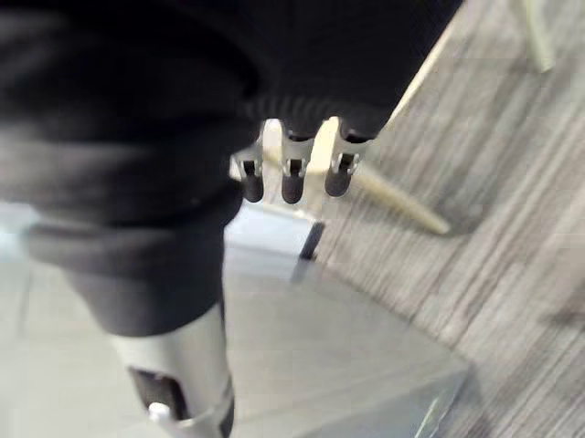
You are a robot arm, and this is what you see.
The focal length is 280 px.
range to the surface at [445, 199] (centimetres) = 63.7
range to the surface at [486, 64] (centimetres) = 61.3
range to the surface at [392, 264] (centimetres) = 70.7
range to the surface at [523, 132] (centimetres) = 54.5
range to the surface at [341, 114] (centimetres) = 7.5
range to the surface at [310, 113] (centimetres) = 7.1
